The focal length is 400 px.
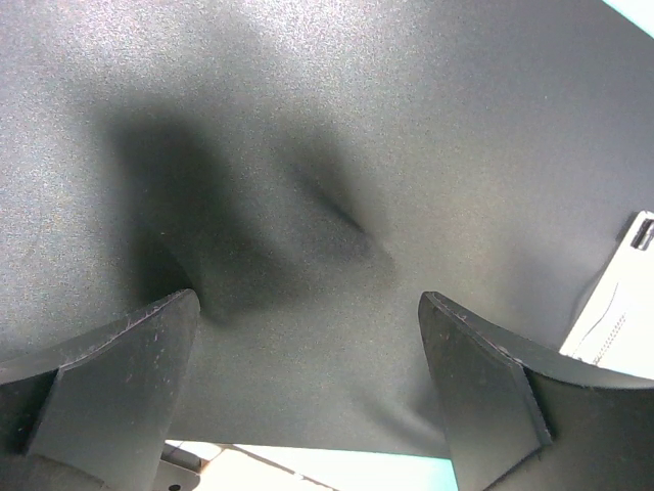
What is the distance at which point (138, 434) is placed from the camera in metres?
0.10

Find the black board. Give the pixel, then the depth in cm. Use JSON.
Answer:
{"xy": [307, 153], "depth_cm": 13.6}

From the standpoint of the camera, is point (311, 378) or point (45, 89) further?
point (311, 378)

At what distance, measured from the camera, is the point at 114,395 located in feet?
0.30

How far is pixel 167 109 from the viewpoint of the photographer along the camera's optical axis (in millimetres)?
120

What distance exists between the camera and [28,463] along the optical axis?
0.07m

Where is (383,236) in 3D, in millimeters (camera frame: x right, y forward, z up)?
(24, 158, 6)

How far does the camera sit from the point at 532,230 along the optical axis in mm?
176

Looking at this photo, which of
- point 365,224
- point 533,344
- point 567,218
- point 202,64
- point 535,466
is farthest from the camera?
point 567,218

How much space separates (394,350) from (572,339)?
0.11m

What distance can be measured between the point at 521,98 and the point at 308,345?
0.13 metres

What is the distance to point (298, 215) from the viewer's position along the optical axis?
145 millimetres

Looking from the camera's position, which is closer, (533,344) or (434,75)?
(533,344)

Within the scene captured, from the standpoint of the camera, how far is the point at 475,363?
9.6cm

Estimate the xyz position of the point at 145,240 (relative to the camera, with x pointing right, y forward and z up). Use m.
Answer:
(-0.060, 0.136, 0.004)

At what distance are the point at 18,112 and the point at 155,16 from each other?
4.7 cm

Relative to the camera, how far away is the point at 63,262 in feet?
0.43

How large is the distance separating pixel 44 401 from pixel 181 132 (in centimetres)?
8.4
